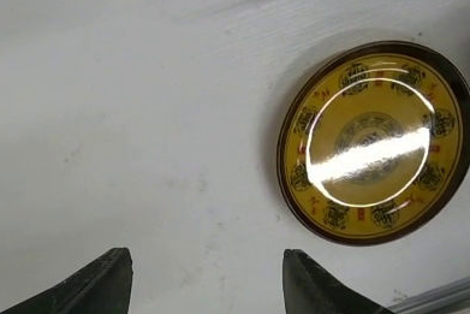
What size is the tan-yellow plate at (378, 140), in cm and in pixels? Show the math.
Actual span ≈ 15.0 cm
Opposite edges: (311, 230), (441, 56)
Span in the image = √((441 − 311)² + (230 − 56)²) = 217 px
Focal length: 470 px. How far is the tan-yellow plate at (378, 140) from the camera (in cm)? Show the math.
Distance = focal length × actual span / span in the image = 470 × 15.0 / 217 = 32.5 cm
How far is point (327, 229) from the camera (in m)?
0.356
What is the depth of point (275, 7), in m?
0.305
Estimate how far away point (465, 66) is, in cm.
33.9
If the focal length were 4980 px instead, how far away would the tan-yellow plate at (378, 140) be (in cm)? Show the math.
Distance = focal length × actual span / span in the image = 4980 × 15.0 / 217 = 344.2 cm
